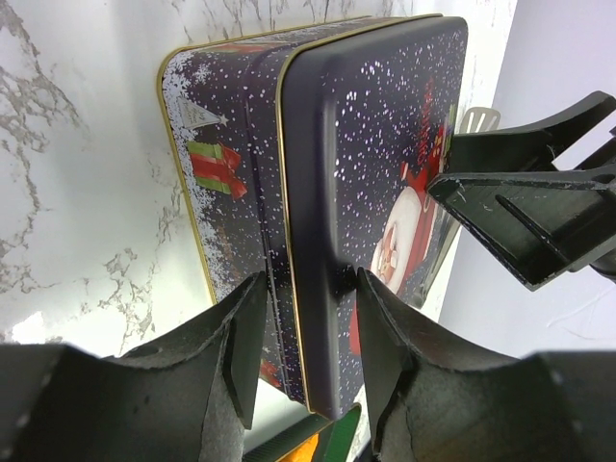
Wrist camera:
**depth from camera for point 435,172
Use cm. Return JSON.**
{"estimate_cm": 22.1}

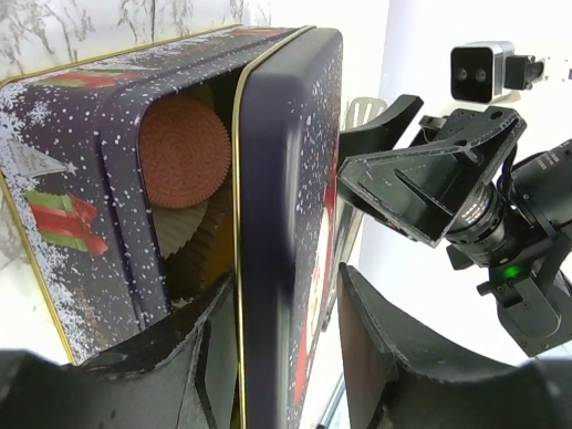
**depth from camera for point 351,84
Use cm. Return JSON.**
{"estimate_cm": 50.0}

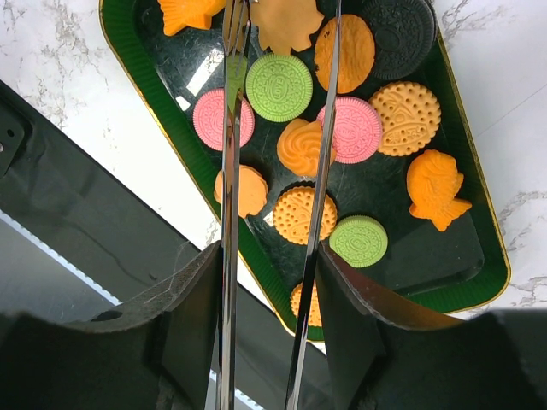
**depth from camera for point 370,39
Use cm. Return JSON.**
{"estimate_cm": 18.7}

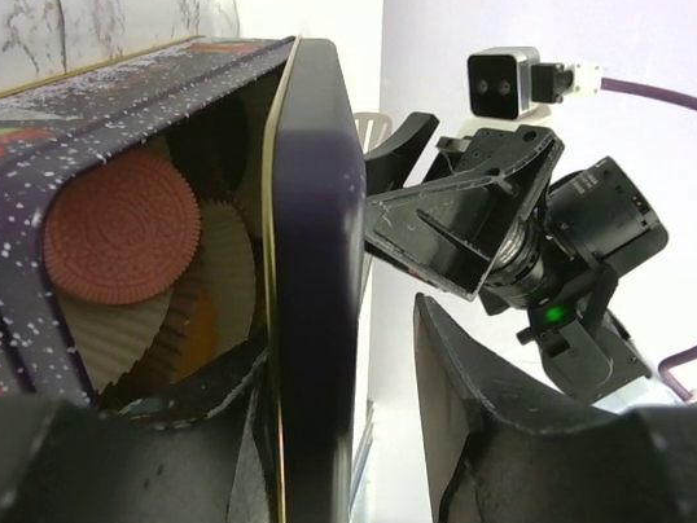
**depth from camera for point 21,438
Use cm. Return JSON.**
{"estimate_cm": 3.3}

